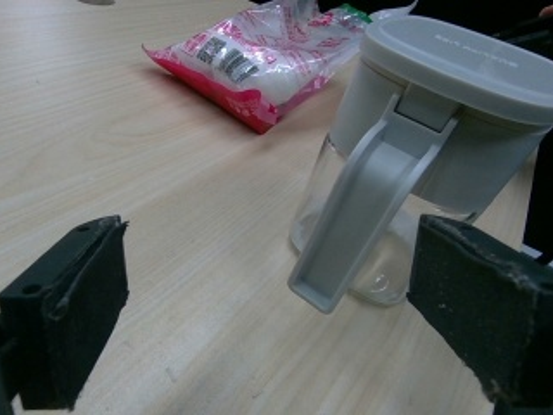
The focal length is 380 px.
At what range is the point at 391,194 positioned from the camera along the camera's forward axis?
0.13 m

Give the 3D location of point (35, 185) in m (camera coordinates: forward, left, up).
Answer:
(0.192, 0.131, 0.012)

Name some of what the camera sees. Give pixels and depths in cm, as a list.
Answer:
- jar [446, 113]: 12.9 cm

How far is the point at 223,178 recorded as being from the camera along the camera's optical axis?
24.0cm

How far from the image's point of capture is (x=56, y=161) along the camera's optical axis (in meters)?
0.21

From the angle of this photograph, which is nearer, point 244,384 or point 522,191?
point 244,384

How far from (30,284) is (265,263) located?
14.1cm

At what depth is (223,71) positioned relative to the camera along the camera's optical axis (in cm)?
27.7

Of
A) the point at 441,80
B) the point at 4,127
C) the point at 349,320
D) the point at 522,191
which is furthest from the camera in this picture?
the point at 522,191

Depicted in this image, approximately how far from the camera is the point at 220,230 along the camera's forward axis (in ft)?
0.67

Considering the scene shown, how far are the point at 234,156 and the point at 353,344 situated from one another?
0.15 m

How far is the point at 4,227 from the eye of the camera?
0.17m

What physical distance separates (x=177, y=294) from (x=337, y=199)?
86 mm

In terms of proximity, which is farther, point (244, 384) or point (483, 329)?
point (244, 384)

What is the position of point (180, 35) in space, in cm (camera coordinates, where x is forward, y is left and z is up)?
(41.7, 11.0, 19.6)

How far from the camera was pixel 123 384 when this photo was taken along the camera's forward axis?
0.13 meters

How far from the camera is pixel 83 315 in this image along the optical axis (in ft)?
0.23

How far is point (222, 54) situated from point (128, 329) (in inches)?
8.32
